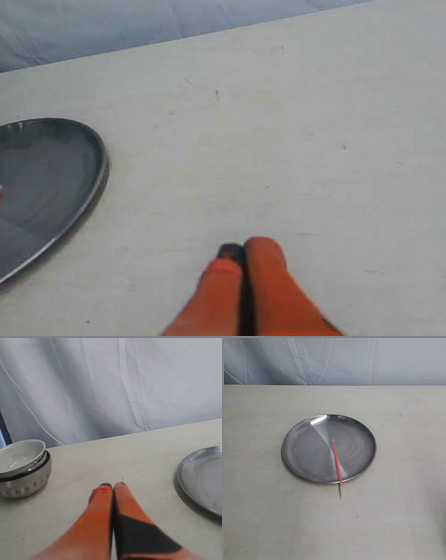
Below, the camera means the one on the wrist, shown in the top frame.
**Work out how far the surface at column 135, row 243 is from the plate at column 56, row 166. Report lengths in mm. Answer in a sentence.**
The 3D distance between the surface at column 135, row 243 and the plate at column 56, row 166 comes to 152 mm.

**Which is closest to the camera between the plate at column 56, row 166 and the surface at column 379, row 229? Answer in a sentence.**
Of the plate at column 56, row 166 and the surface at column 379, row 229, the one in front from the camera's view is the surface at column 379, row 229.

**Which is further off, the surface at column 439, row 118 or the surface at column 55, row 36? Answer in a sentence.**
Depth comparison of the surface at column 439, row 118 and the surface at column 55, row 36: the farther is the surface at column 55, row 36.

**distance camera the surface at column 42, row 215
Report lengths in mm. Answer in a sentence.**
In camera coordinates, the surface at column 42, row 215 has a depth of 403 mm.

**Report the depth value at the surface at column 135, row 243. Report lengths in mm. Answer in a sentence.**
The camera sees the surface at column 135, row 243 at a depth of 358 mm.

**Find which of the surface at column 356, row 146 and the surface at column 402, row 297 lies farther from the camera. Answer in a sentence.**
Comparing how far the surface at column 356, row 146 and the surface at column 402, row 297 are from the camera, the farther is the surface at column 356, row 146.

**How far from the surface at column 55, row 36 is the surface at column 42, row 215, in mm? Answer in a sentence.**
The Euclidean distance from the surface at column 42, row 215 to the surface at column 55, row 36 measures 397 mm.

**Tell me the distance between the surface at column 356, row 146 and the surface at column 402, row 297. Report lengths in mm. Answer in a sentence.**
distance from the surface at column 356, row 146 to the surface at column 402, row 297 is roughly 152 mm

